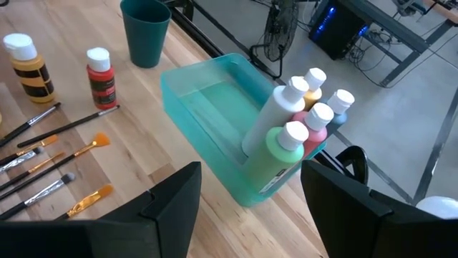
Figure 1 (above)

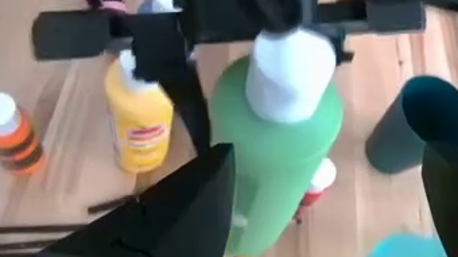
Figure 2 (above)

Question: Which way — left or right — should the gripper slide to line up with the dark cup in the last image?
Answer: right

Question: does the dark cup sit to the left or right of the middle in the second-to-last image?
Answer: left

